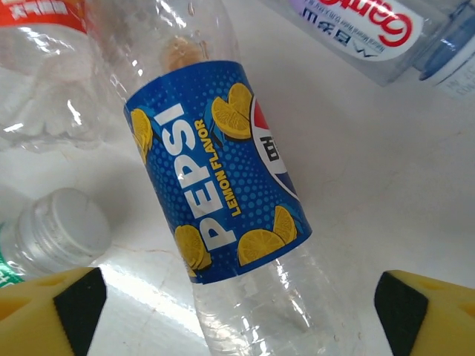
**Which horizontal direction does the orange-labelled bottle at (44,15) take toward the Pepsi bottle at (223,200) in this image, right or left?**
right

**Is the purple-labelled bottle at (356,25) beyond a 5 centimetres straight-line reach from the fingertips of the gripper?**
Yes

**Starting at the Pepsi bottle at (223,200) in the picture, would you move down or up to reach the purple-labelled bottle at (356,25)?**
up

**Moving the white-capped bottle at (59,226) toward the Pepsi bottle at (223,200): is that a move to the left or to the right in this view?**
right

**To place the orange-labelled bottle at (44,15) at the white-capped bottle at (59,226), would a person move it down or up in the picture?**
down

**would the gripper's fingertips end up short of the orange-labelled bottle at (44,15) after going 4 centimetres forward?**
Yes

